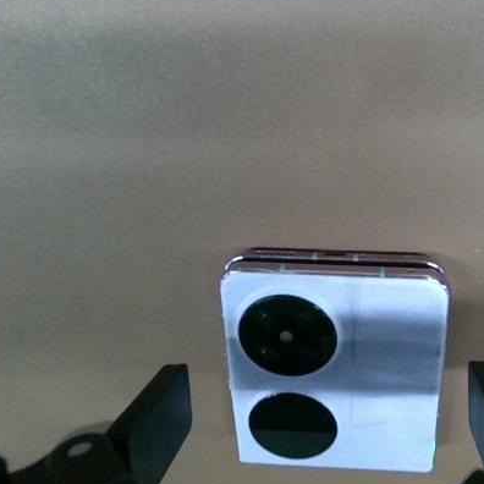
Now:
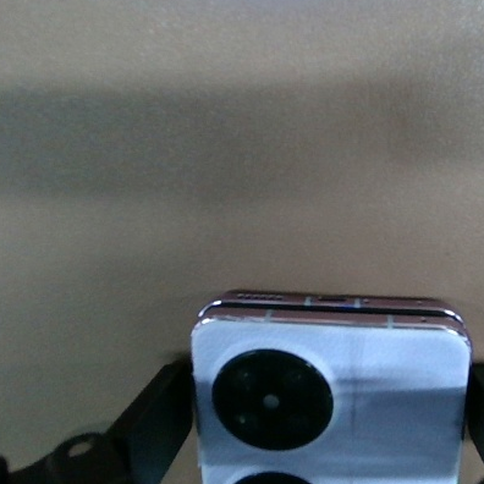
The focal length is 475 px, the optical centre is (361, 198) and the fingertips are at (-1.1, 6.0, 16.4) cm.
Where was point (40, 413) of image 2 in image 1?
[95, 340]
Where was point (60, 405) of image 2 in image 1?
[113, 334]
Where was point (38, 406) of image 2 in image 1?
[93, 334]
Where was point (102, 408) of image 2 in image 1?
[146, 339]
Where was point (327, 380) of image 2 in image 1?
[331, 319]
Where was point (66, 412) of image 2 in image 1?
[118, 340]
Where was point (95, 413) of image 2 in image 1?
[140, 342]
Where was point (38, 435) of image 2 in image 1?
[94, 357]
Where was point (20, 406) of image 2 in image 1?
[78, 333]
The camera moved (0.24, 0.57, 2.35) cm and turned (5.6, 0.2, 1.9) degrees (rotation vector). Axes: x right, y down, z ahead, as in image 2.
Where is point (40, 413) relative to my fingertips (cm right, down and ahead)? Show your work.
Same point in image 1: (95, 340)
Lens distortion: small
Corrected for the turn = (95, 340) rotated by (-5.6, -0.2, -1.9) degrees = (89, 402)
Disparity in x = 89 - 40 = 49 px
Pixels from centre = 89 - 361 = -272 px
Depth = (focal length × move right - pixels from centre × move ahead) / disparity = (475 × 0.24 - (-272) × 2.35) / 49 = (114 - (-639.2)) / 49 = 753.2 / 49 = 15.4 cm
Right of the camera ≈ -10.5 cm
Down from the camera ≈ 7.1 cm
From the fingertips = (right, down, depth) - fingertips = (-10.5, 7.1, 15.4) - (-1.1, 6.0, 16.4) = (-9.4, 1.1, -1.0) cm
Is that point where the fingertips would close? no
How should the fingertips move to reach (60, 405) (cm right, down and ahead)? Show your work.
Same point in image 1: (113, 334)
Lens distortion: small
Corrected for the turn = (113, 334) rotated by (-5.6, -0.2, -1.9) degrees = (108, 395)
Disparity in x = 108 - 60 = 48 px
Pixels from centre = 108 - 361 = -253 px
Depth = (focal length × move right - pixels from centre × move ahead) / disparity = (475 × 0.24 - (-253) × 2.35) / 48 = (114 - (-594.55)) / 48 = 708.55 / 48 = 14.8 cm
Right of the camera = (x - centre x) × depth / focal length = (60 - 361) × 14.8 / 475 = -9.4 cm
Down from the camera = (y - centre y) × depth / focal length = (405 - 198) × 14.8 / 475 = 6.4 cm
From the fingertips = (right, down, depth) - fingertips = (-9.4, 6.4, 14.8) - (-1.1, 6.0, 16.4) = (-8.3, 0.4, -1.6) cm
Is that point where the fingertips would close? no
